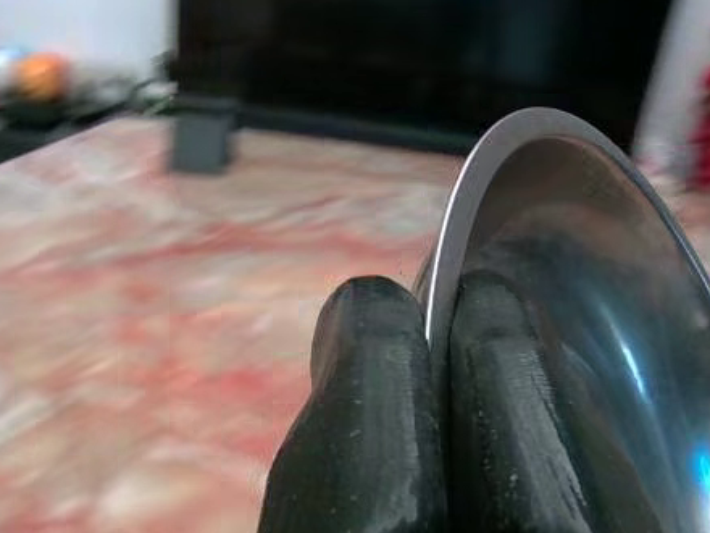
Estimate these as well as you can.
Compared with point column 591, row 146, is point column 531, row 327 closer to the camera?
[a] No
[b] Yes
=> [b]
Point column 50, row 159 is how far from the camera?
[a] 729 millimeters
[b] 344 millimeters
=> [a]
What is the depth value of point column 683, row 393?
[a] 487 millimeters
[b] 322 millimeters
[c] 213 millimeters
=> [c]
I'd like to know which is nearer the camera: point column 244, row 230 or point column 425, row 457.
[a] point column 425, row 457
[b] point column 244, row 230
=> [a]
what is distance of point column 150, row 378 to the camera
[a] 360 millimeters
[b] 748 millimeters
=> [a]
Estimate how far point column 591, row 146 lies from point column 244, row 230 in the physical scene.
[a] 440 millimeters
[b] 838 millimeters
[c] 1596 millimeters
=> [a]
